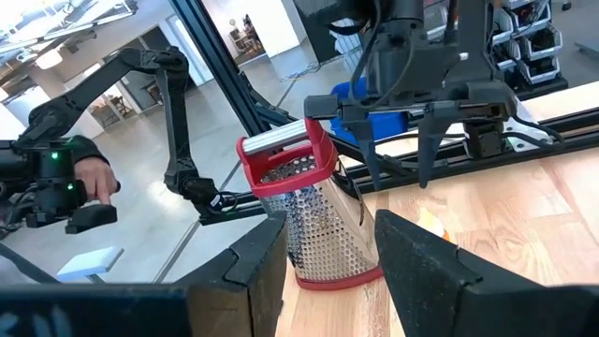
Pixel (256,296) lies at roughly 63 mm from the camera.
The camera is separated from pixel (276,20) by 4709 mm.
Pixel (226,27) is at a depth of 5022 mm.
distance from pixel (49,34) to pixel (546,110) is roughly 6005 mm
